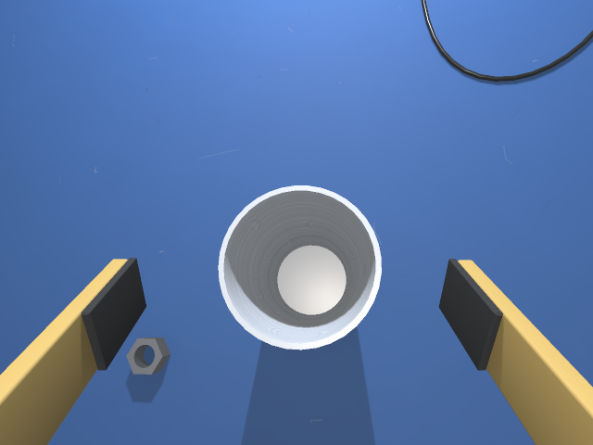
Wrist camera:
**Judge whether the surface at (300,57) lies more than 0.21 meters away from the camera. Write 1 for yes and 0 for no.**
1

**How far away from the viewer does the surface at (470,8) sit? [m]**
Around 0.322 meters.

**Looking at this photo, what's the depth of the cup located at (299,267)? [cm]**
Around 27.5 centimeters.

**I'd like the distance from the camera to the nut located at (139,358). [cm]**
Around 27.0 centimeters.

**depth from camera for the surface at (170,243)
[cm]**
Around 29.8 centimeters.

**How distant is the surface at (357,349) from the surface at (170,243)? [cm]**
Around 17.9 centimeters.

